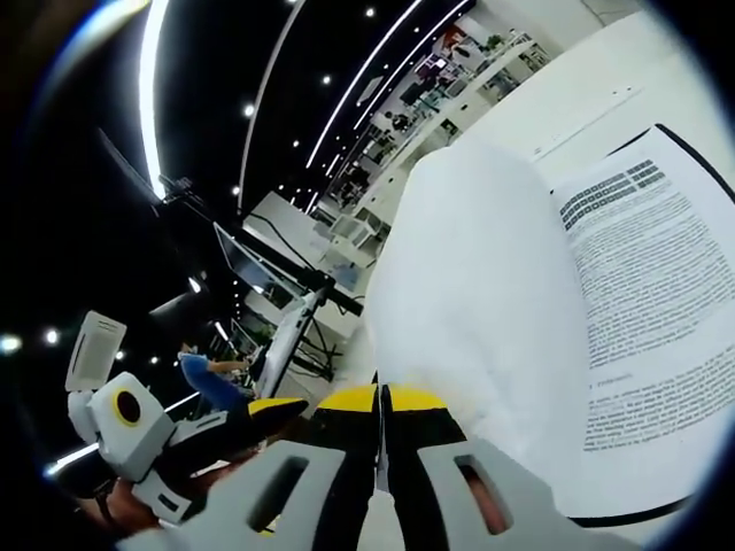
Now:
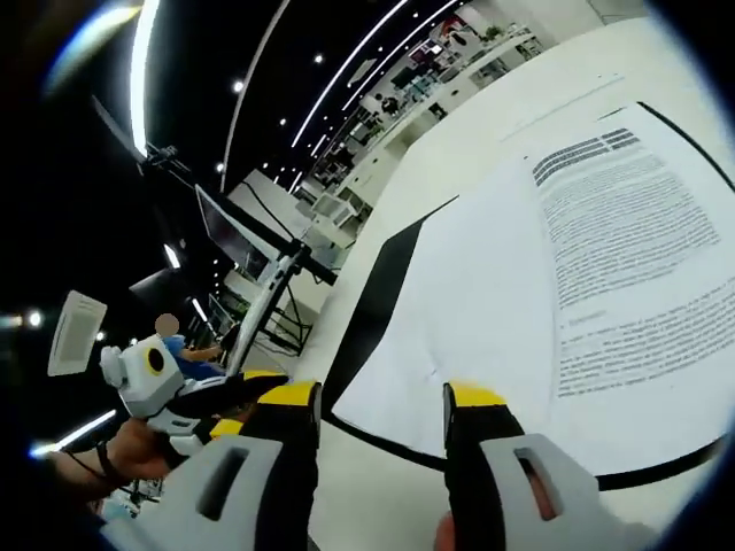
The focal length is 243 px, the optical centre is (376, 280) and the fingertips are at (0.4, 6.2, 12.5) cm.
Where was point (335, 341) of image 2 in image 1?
[366, 375]
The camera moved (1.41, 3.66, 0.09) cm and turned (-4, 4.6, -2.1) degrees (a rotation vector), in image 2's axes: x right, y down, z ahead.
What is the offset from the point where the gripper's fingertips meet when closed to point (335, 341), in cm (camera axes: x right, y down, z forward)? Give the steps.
Match in image 1: (366, 375)
Lens distortion: too large to triangulate
Estimated depth ~ 37.6 cm
Right of the camera ~ -6.5 cm
Down from the camera ~ 9.8 cm
From the fingertips = (right, down, depth) - fingertips = (-6.5, 9.8, 37.6) - (0.4, 6.2, 12.5) = (-6.9, 3.6, 25.1) cm
Would the fingertips close on that exact spot? no
